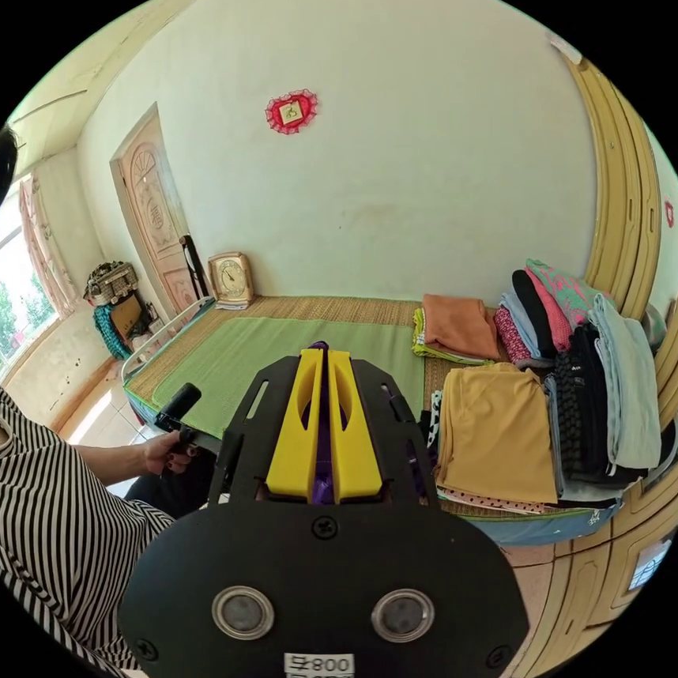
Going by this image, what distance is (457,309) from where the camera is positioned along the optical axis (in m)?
0.830

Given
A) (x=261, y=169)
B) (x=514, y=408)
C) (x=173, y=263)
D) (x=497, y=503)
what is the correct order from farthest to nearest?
(x=173, y=263), (x=261, y=169), (x=514, y=408), (x=497, y=503)

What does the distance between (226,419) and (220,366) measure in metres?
0.309

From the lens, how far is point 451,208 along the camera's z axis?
0.760 m

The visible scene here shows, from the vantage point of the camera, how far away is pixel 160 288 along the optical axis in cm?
174.4

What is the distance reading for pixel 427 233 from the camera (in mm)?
862

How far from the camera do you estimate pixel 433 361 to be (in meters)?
0.741

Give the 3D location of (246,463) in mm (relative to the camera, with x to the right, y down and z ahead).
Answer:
(-29, 39, 59)

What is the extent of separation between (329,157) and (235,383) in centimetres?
101.5

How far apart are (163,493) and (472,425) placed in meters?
0.741

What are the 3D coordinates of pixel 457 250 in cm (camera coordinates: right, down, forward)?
(52.2, -39.1, 85.7)

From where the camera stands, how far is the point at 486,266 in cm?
84.7

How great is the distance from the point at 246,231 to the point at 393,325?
94.2 centimetres

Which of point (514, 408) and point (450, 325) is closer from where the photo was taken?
point (514, 408)

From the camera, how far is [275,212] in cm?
99.6

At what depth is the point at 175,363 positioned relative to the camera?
923 millimetres

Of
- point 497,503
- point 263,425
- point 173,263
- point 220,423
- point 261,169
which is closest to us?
point 263,425

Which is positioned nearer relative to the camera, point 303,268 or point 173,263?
point 303,268

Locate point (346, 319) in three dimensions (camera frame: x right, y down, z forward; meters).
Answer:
(0.035, -0.090, 1.025)

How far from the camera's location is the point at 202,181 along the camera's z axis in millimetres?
953

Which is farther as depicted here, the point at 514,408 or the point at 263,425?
the point at 514,408

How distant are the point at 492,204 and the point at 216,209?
1.400 metres

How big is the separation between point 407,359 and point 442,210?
63.1 centimetres
